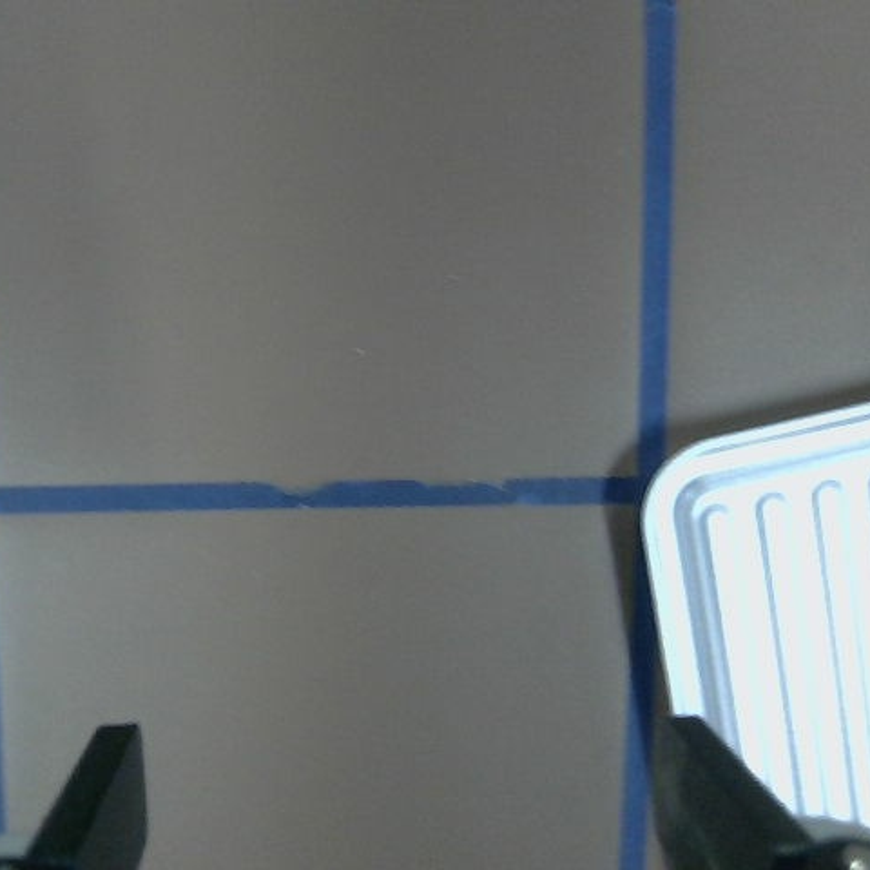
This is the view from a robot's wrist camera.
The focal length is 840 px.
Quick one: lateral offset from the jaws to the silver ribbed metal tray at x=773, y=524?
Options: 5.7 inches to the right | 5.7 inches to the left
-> 5.7 inches to the right
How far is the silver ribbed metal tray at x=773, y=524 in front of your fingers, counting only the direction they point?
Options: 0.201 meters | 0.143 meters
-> 0.143 meters
